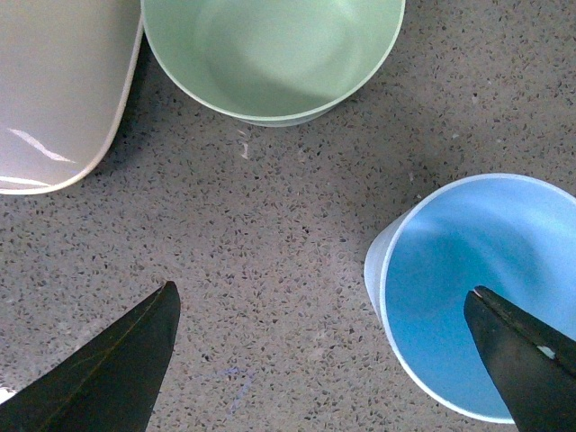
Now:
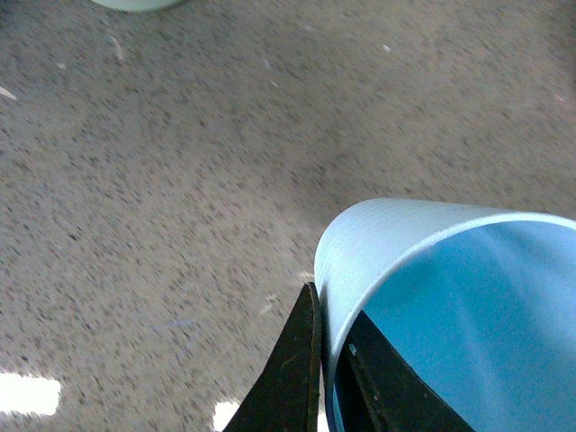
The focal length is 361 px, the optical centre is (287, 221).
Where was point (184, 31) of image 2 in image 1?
[323, 143]
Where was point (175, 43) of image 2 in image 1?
[315, 155]
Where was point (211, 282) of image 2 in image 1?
[349, 414]
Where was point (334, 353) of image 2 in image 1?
on the gripper
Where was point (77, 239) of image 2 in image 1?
[209, 361]
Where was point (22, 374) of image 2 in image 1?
out of view
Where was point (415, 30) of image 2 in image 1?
[574, 135]
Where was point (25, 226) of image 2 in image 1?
hidden
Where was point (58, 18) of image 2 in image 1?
[200, 134]
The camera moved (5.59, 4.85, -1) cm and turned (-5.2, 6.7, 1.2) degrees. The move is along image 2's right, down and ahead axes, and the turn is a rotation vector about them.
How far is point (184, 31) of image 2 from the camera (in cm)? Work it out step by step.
Same point in image 1: (323, 143)
Lens distortion: small
Without the rotation = (323, 143) rotated by (5.2, -6.7, -1.2) degrees = (279, 108)
Disparity in x = 279 − 184 = 95 px
Pixels from centre = 279 − 287 = -8 px
Depth = (focal length × move right − pixels from centre × move ahead) / disparity = (361 × 5.59 − (-8) × (-1)) / 95 = (2017.99 − 8) / 95 = 2009.99 / 95 = 21.2 cm
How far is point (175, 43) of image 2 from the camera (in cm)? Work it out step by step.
Same point in image 1: (315, 155)
Lens distortion: small
Without the rotation = (315, 155) rotated by (5.2, -6.7, -1.2) degrees = (271, 120)
Disparity in x = 271 − 175 = 96 px
Pixels from centre = 271 − 287 = -16 px
Depth = (focal length × move right − pixels from centre × move ahead) / disparity = (361 × 5.59 − (-16) × (-1)) / 96 = (2017.99 − 16) / 96 = 2001.99 / 96 = 20.9 cm
